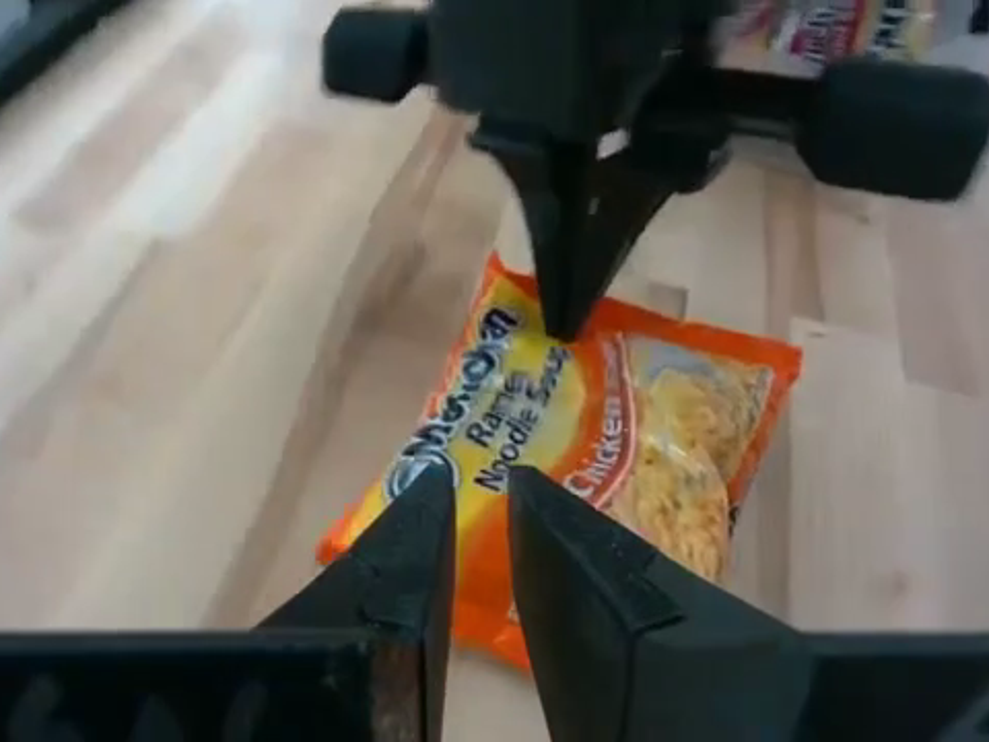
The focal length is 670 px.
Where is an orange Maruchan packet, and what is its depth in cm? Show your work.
Pixel: (635, 409)
Edges: (422, 419), (729, 534)
Span in pixels = sqrt((729 - 422)^2 + (534 - 419)^2) = 328 px
Actual span ≈ 9.6 cm
Depth = focal length * actual span / span in pixels = 670 * 9.6 / 328 = 19.6 cm
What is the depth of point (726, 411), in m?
0.22
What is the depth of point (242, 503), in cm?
22.8
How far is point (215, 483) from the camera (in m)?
0.23
